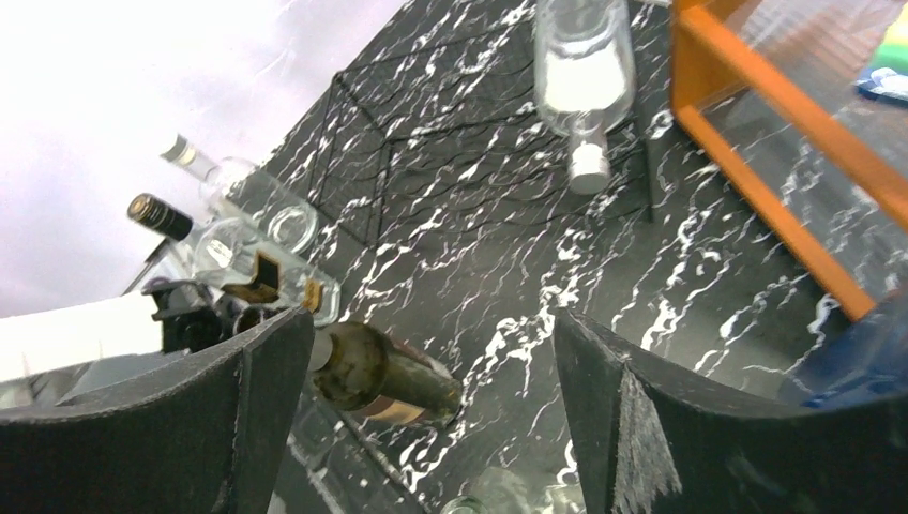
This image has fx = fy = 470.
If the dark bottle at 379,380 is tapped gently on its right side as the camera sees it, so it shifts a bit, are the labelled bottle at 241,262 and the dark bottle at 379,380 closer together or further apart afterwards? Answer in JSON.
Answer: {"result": "closer together"}
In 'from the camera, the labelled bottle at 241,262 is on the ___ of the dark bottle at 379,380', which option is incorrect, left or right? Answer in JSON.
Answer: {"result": "right"}
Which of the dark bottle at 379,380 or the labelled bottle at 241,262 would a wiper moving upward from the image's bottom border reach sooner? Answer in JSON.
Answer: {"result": "the dark bottle"}
